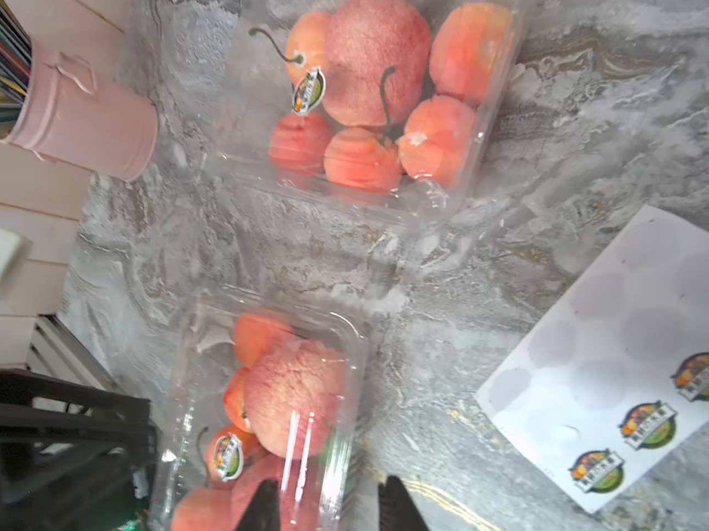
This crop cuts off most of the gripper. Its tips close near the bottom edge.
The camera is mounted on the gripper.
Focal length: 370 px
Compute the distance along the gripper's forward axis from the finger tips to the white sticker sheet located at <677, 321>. About 7.8 centimeters.
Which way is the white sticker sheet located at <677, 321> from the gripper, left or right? Right, I think.
